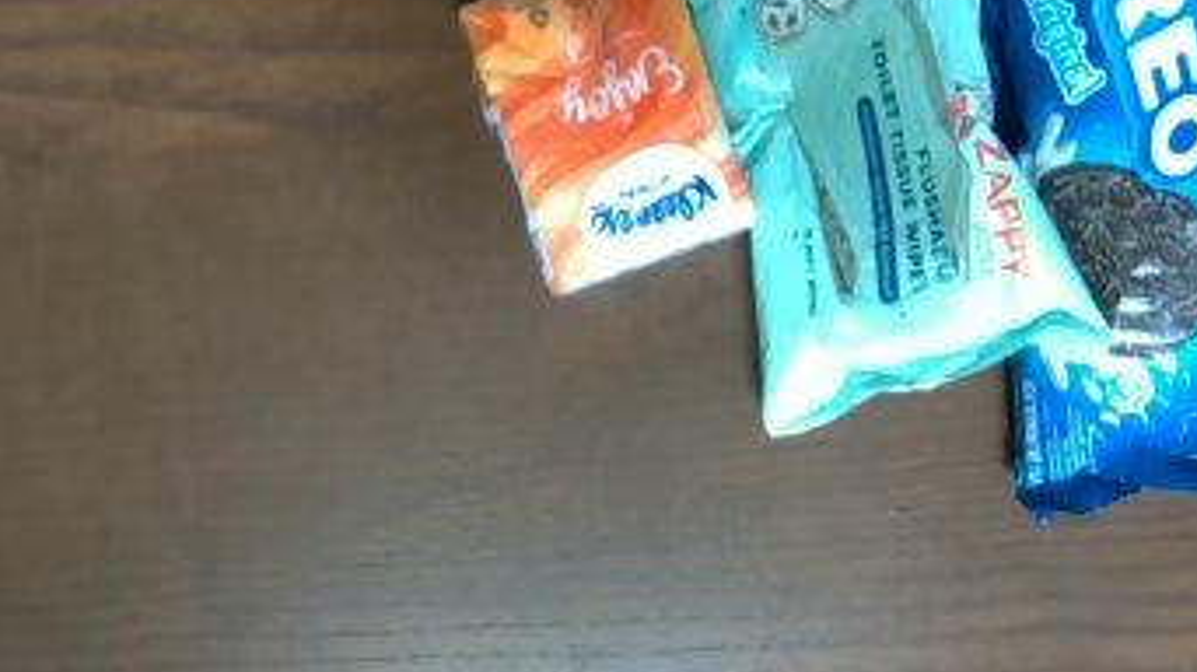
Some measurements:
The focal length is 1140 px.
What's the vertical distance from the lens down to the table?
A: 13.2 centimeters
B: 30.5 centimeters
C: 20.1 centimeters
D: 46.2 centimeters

B

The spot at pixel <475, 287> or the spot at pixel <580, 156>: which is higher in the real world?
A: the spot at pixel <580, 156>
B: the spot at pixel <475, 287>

A

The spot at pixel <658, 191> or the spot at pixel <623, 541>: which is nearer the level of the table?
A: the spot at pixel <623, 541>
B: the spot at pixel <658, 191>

A

